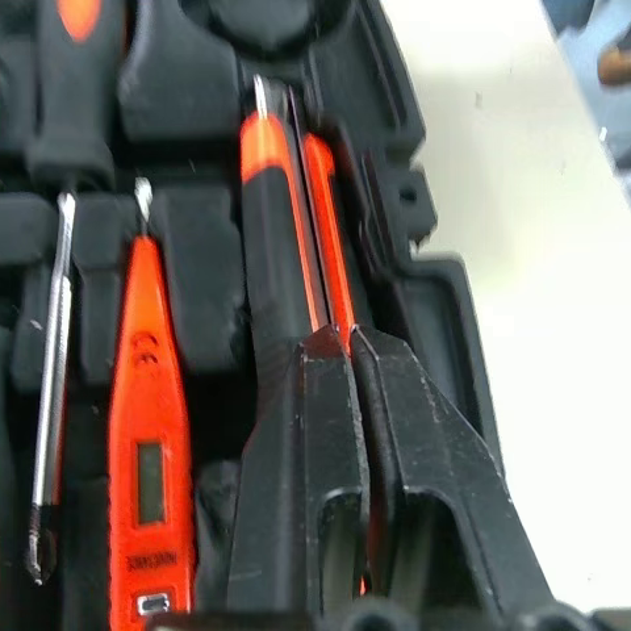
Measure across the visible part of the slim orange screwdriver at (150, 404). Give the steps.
True size ≈ 1.5 cm
Edge pixels: (113, 405), (185, 404)
Apparent size = sqrt((185 - 113)^2 + (405 - 404)^2) = 72 px
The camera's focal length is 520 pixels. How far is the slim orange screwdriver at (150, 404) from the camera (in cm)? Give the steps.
Depth = focal length * true size / apparent size = 520 * 1.5 / 72 = 10.8 cm
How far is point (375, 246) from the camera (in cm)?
13.5
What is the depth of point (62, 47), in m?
0.15
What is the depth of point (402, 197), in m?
0.14
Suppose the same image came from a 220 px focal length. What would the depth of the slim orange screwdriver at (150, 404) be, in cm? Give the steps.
Depth = focal length * true size / apparent size = 220 * 1.5 / 72 = 4.6 cm
